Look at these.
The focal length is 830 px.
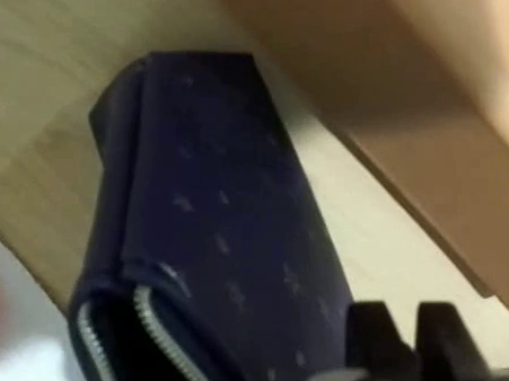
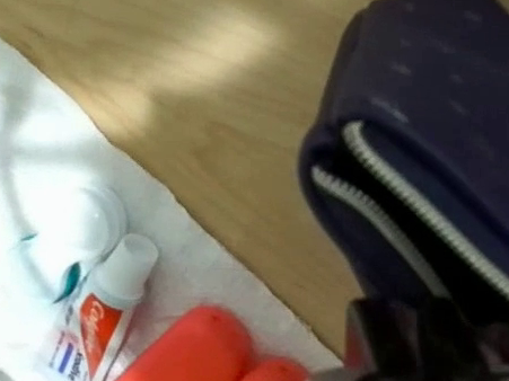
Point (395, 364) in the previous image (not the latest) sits 13.8cm from the camera.
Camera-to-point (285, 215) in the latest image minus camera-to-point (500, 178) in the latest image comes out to 13.5cm.
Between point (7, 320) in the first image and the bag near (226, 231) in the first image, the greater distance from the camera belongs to point (7, 320) in the first image.
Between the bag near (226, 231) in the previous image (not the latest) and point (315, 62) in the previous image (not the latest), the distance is 7.0cm.
